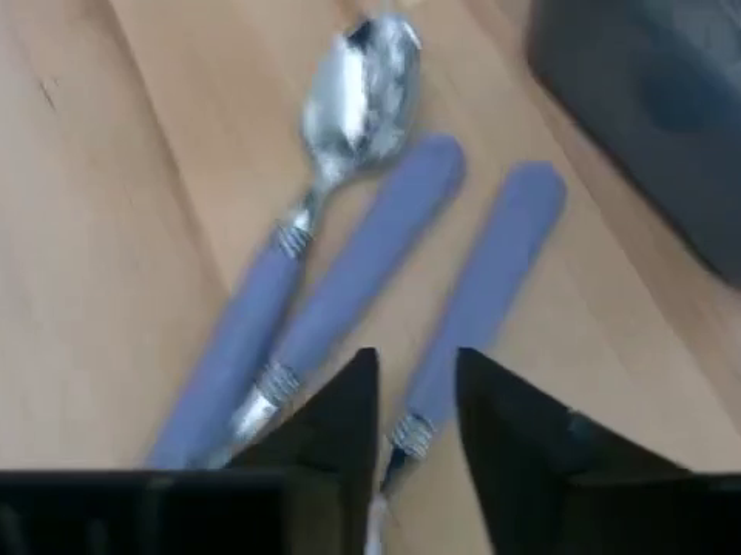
Q: Is the silver spoon @ (357, 116) leftward or rightward of the gripper? Tell me briefly.
A: Left, I think.
Q: I want to know the distance between the gripper fingertips and the pale lavender handle @ (528, 205). Tell me briefly.
A: Distance is 6.8cm.
Q: What's the along-axis gap between the gripper tips and the silver spoon @ (357, 116)? Tell me briefly.
A: About 6.0cm.
